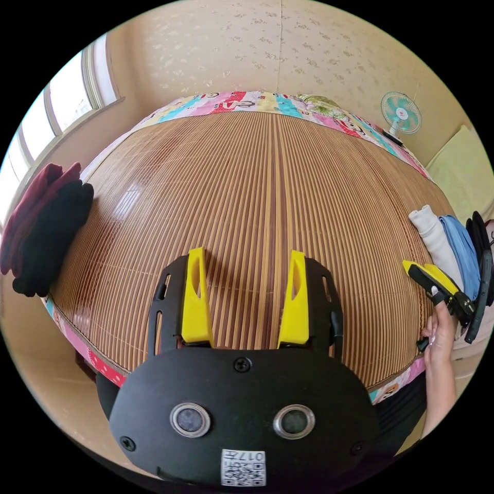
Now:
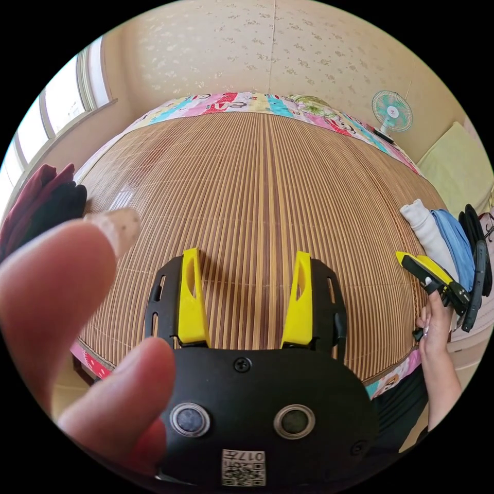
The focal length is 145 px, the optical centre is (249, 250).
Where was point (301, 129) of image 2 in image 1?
[310, 130]
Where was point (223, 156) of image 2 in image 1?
[230, 157]
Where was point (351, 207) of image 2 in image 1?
[360, 212]
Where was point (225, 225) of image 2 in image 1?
[231, 228]
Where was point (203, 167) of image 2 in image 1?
[210, 168]
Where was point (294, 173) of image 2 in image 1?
[302, 175]
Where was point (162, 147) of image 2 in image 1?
[170, 147]
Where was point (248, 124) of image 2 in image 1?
[256, 124]
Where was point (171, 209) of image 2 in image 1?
[177, 211]
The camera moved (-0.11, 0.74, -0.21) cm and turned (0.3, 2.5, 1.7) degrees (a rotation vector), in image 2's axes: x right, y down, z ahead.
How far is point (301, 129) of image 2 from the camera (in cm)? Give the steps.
Match in image 1: (310, 130)
Lens distortion: too large to triangulate
Depth by eye ~ 40.8 cm
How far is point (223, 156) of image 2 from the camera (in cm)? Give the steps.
Match in image 1: (230, 157)
Lens distortion: too large to triangulate
Depth by eye ~ 28.7 cm
